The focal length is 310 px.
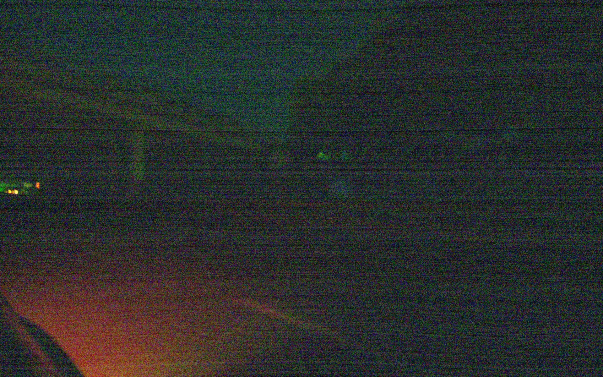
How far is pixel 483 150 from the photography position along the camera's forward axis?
168 feet

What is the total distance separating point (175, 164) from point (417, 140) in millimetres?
31971

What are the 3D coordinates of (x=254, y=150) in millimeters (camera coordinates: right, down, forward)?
(-4594, -3984, 34241)

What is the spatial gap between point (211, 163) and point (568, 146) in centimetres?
3700

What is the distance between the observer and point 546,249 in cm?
617

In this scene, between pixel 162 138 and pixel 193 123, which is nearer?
pixel 193 123

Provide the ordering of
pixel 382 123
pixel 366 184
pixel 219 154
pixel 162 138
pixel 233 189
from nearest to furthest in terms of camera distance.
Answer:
1. pixel 162 138
2. pixel 382 123
3. pixel 366 184
4. pixel 219 154
5. pixel 233 189

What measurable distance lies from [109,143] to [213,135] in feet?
27.2

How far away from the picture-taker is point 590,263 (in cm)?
534

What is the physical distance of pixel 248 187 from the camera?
50.3 meters

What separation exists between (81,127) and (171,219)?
12221mm

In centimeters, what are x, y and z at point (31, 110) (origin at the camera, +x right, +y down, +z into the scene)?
(-1506, -426, 1781)

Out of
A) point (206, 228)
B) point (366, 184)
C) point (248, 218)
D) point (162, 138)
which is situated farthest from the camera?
point (366, 184)

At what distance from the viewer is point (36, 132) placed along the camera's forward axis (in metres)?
22.8

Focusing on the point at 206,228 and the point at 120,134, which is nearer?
the point at 206,228

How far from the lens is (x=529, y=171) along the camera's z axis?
25689mm

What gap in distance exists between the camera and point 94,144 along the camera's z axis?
27.6 metres

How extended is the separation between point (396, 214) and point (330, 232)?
2531 mm

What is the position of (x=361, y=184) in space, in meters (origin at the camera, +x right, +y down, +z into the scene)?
(7.01, -0.27, 34.07)

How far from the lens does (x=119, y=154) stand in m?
26.2

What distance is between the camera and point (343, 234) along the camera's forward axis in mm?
8977

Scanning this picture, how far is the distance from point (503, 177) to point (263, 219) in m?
21.7
